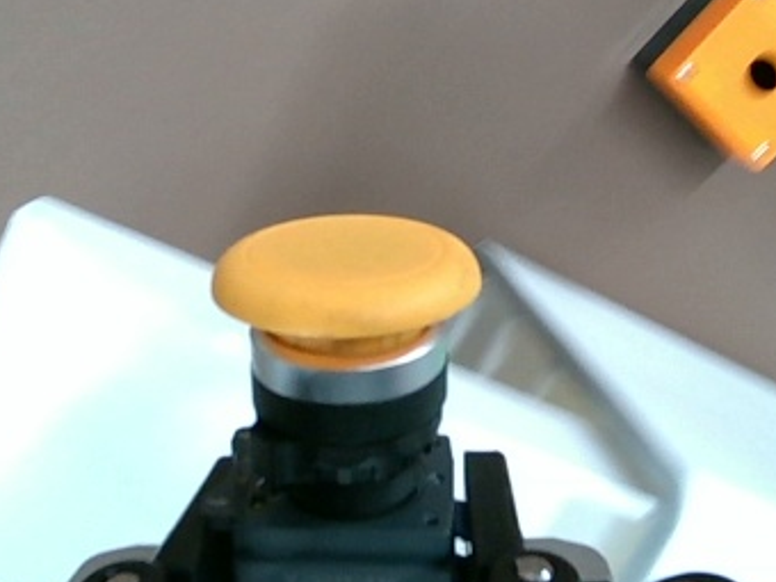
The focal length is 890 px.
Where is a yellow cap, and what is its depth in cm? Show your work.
Location: (325, 281)
Endpoints: (213, 284), (480, 284)
Apparent size = 480 - 213 = 267 px
Physical size ≈ 3.9 cm
Distance = focal length * physical size / apparent size = 890 * 3.9 / 267 = 13.0 cm
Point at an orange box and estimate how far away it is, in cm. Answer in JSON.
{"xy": [745, 60], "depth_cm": 47.1}
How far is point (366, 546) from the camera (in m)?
0.126
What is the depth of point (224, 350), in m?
0.273
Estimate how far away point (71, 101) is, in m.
0.487
